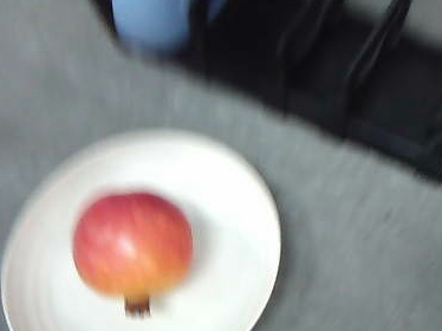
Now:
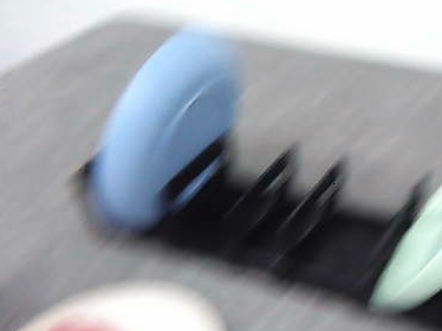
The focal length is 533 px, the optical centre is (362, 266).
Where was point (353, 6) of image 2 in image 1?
out of view
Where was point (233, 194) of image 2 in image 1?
[278, 6]
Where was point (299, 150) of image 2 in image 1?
out of view
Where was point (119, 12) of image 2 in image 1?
out of view
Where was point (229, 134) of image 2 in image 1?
out of view
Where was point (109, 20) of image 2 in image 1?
out of view
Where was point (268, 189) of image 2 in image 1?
[320, 9]
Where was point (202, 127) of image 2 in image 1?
out of view
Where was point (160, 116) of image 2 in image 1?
out of view
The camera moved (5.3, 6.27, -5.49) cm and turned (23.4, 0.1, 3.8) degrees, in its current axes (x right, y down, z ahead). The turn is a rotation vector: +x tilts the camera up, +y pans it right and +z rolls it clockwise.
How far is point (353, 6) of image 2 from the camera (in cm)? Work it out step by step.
In image 1: out of view, so can't triangulate
Estimated depth ≈ 82.4 cm
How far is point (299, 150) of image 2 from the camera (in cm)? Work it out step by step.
In image 1: out of view, so can't triangulate
Estimated depth ≈ 67.9 cm
